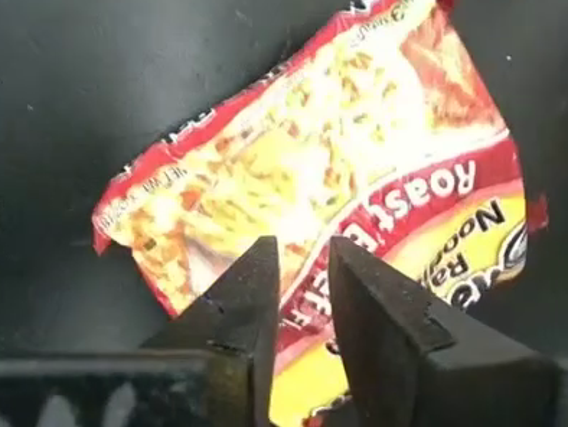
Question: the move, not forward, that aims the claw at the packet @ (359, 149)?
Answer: Right by 0.016 metres; up by 0.019 metres

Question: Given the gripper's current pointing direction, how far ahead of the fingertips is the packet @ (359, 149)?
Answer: 0.024 metres

